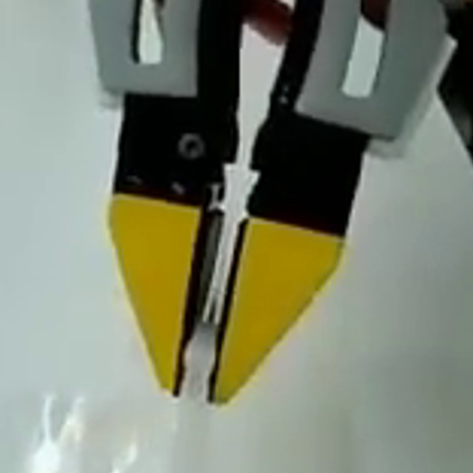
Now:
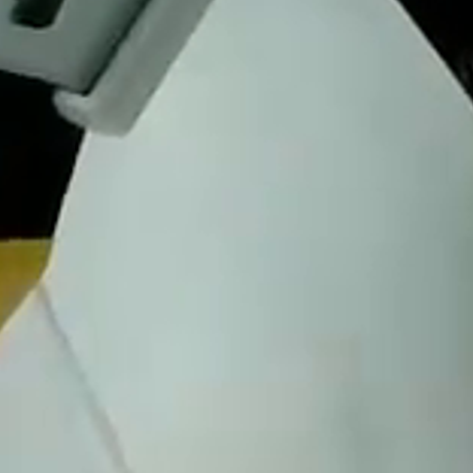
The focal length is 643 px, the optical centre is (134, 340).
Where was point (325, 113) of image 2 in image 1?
hidden
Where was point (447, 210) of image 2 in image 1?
[423, 238]
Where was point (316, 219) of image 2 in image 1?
hidden
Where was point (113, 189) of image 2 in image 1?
[93, 158]
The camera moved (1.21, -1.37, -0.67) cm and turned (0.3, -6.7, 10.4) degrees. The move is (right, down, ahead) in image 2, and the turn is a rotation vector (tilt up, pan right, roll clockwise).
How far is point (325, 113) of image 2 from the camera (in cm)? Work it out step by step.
Same point in image 1: hidden, so can't triangulate
Depth by eye ≈ 34.8 cm
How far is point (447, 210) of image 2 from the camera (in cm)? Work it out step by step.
Same point in image 1: (423, 238)
Lens distortion: too large to triangulate
Depth by eye ≈ 27.0 cm
